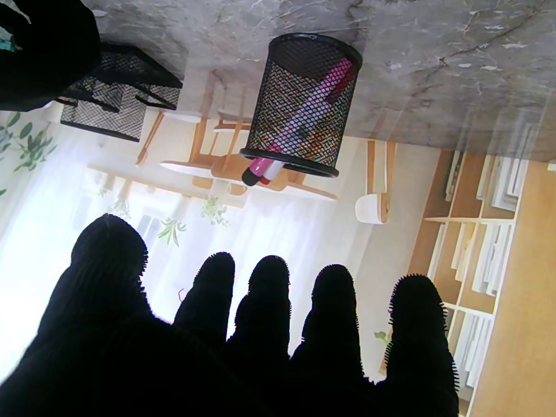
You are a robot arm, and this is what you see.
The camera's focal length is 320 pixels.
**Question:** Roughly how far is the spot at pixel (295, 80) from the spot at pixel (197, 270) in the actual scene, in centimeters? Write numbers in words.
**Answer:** forty-two centimetres

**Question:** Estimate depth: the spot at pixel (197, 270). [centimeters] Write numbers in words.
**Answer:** fifty-eight centimetres

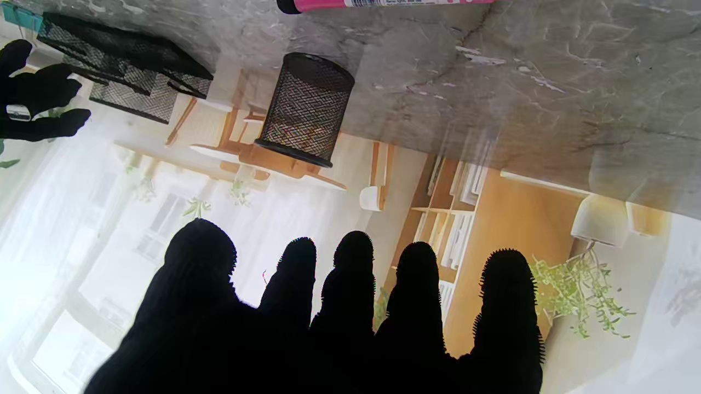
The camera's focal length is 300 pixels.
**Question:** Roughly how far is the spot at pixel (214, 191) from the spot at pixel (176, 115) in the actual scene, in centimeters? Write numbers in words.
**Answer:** twenty-seven centimetres

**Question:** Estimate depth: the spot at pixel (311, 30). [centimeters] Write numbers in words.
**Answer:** twenty-five centimetres

